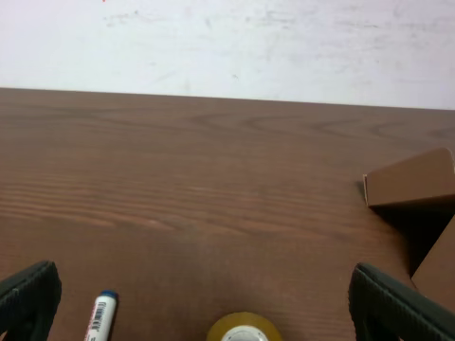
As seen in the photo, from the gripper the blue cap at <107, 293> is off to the left.
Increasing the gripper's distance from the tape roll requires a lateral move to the left.
